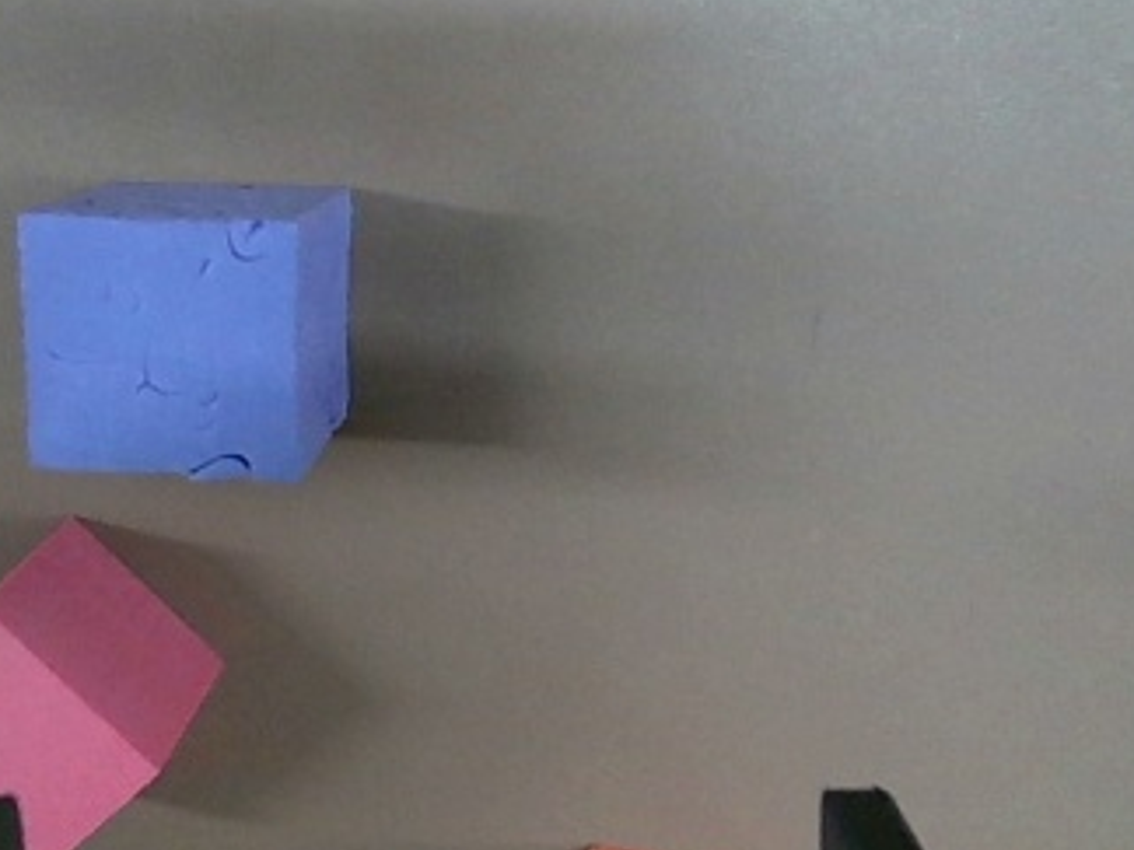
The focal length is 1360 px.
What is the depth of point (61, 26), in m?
0.342
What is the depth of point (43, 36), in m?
0.342
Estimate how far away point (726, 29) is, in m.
0.332
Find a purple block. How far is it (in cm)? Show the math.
Pixel: (183, 334)
Edge pixels: (22, 334), (348, 334)
Size in pixels = 348 − 22 = 326 px
Physical size ≈ 7.6 cm
Depth = focal length × physical size / size in pixels = 1360 × 7.6 / 326 = 31.7 cm
